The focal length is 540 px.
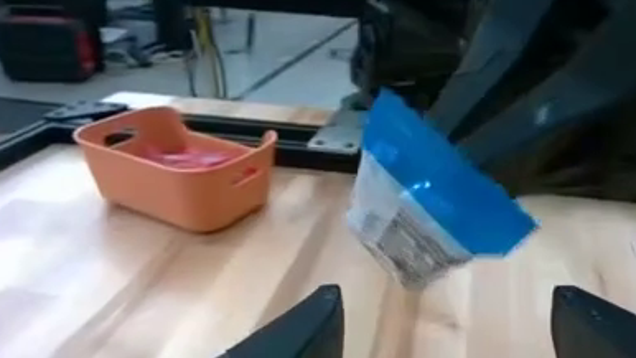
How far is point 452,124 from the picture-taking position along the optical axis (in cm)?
13.5

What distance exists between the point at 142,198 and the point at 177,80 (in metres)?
3.637

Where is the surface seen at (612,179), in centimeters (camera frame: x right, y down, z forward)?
(9.1, 0.0, 15.4)

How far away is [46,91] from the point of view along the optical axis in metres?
3.798

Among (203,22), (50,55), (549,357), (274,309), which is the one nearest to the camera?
(549,357)

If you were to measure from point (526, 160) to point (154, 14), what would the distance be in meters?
4.597

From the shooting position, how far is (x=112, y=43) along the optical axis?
434.6cm

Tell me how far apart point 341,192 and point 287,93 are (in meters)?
2.848

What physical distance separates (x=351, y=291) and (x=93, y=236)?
212mm

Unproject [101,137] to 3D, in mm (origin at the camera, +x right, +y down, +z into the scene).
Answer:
(-183, -34, 496)

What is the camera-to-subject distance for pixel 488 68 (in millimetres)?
141

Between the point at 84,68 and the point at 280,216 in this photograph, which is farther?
the point at 84,68

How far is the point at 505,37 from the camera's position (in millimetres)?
144

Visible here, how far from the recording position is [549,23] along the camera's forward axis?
143mm

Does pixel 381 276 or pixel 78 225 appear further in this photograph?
pixel 78 225

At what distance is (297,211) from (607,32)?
14.12 inches

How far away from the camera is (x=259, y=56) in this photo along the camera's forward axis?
12.987ft

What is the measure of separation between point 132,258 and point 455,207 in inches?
14.02

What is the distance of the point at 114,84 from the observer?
3858mm

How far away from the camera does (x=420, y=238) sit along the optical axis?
0.353 feet

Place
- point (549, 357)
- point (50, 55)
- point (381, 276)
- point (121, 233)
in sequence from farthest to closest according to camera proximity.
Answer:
point (50, 55)
point (121, 233)
point (381, 276)
point (549, 357)

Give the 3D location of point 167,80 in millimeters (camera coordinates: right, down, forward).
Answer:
(-1014, -672, 3932)

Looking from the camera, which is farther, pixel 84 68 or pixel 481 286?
pixel 84 68
